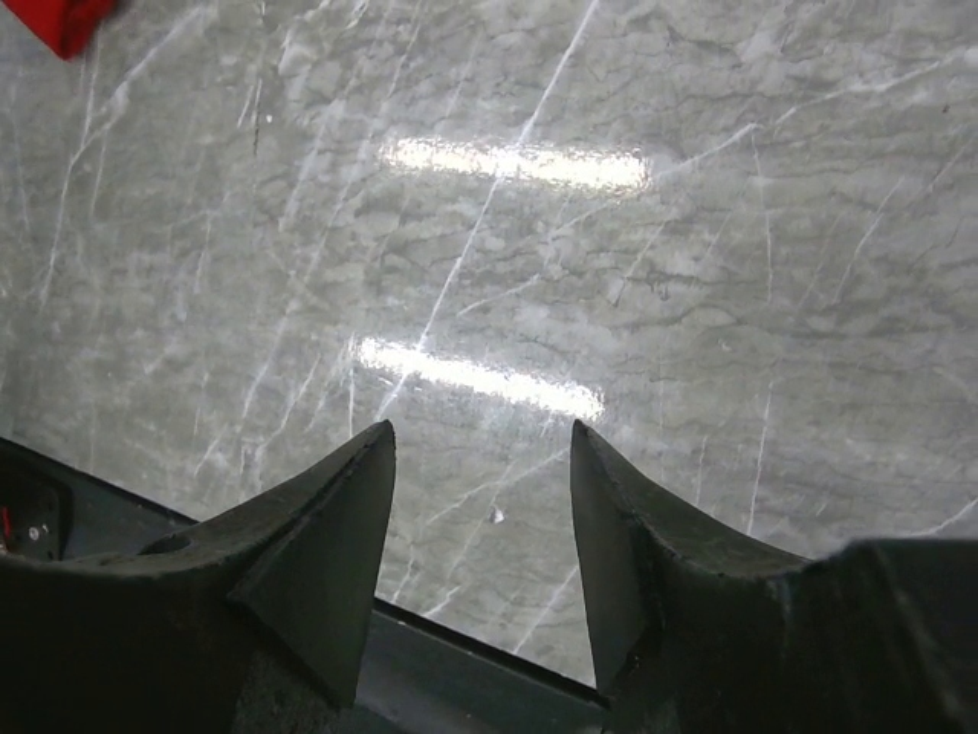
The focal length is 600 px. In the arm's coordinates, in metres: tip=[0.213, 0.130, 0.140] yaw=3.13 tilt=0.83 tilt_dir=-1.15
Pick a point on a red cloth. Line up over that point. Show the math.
Red cloth: at (77, 22)
Going straight down, the gripper lands at: (616, 369)
Error right in the picture ≈ -0.334 m
Error up in the picture ≈ 0.195 m
Picture right, in the arm's axes = (cos(yaw), sin(yaw)) = (cos(3.13), sin(3.13)) = (-1.000, 0.012)
Picture up, in the arm's axes = (-sin(yaw), cos(yaw)) = (-0.012, -1.000)
Move = error right × picture right + error up × picture up = -0.334 × (-1.000, 0.012) + 0.195 × (-0.012, -1.000) = (0.332, -0.199) m
Goal = tip + move = (0.213, 0.130) + (0.332, -0.199) = (0.545, -0.069) m
Distance to move = √(0.332² + (-0.199)²) = 0.387 m
Lined up already (within 0.02 m)? 0.387 ≥ 0.02, so no
